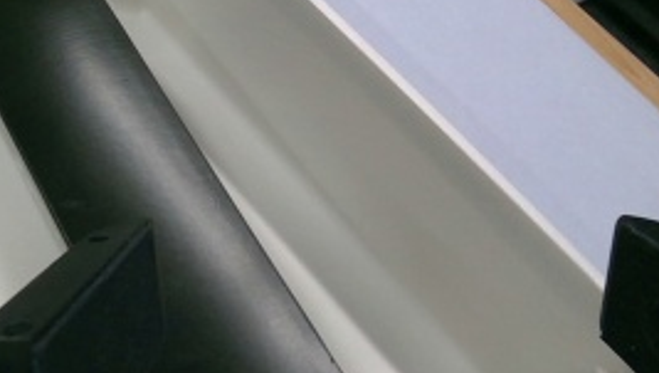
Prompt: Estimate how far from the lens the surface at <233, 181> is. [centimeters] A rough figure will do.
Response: About 24 cm from the camera.

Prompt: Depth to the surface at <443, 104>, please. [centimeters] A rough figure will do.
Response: 31 cm.

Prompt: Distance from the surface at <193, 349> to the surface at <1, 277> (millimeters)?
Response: Just about 96 mm.

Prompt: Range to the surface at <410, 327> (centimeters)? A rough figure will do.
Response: About 22 cm from the camera.

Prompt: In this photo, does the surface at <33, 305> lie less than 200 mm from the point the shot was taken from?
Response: Yes.

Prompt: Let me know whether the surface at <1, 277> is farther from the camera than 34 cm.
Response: No.

